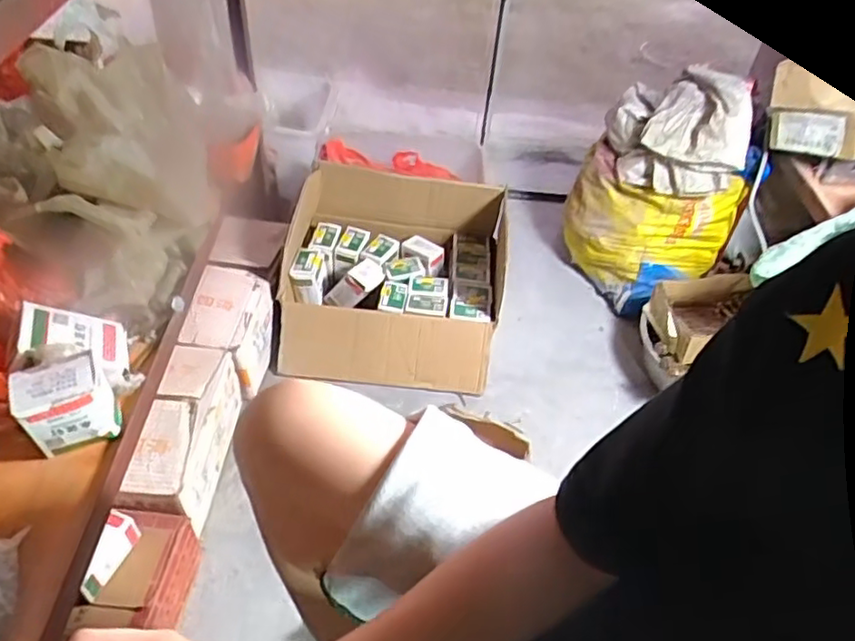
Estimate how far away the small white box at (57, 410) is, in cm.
63.8
